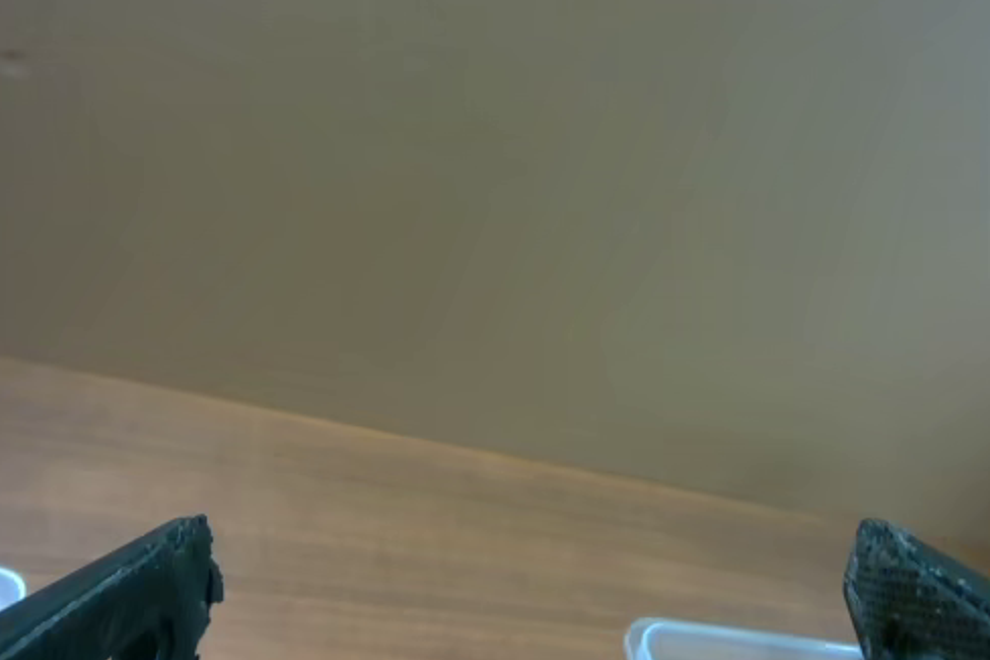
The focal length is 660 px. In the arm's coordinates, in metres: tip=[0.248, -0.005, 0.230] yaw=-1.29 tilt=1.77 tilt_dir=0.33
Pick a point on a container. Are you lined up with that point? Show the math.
Container: pixel (680, 650)
Where the gripper would land, going straight down: below the picture
Gap right in the picture ≈ 0.119 m
Gap up in the picture ≈ 0.186 m
Picture right, in the arm's axes = (cos(yaw), sin(yaw)) = (cos(-1.29), sin(-1.29)) = (0.277, -0.961)
Picture up, in the arm's axes = (-sin(yaw), cos(yaw)) = (0.961, 0.277)
Move = gap right * picture right + gap up * picture up = 0.119 * (0.277, -0.961) + 0.186 * (0.961, 0.277) = (0.212, -0.063) m
Target = tip + move = (0.248, -0.005) + (0.212, -0.063) = (0.460, -0.068) m
Length of the move = sqrt(0.212^2 + (-0.063)^2) = 0.221 m
Lined up (within 0.02 m)? 0.221 >= 0.02, so no
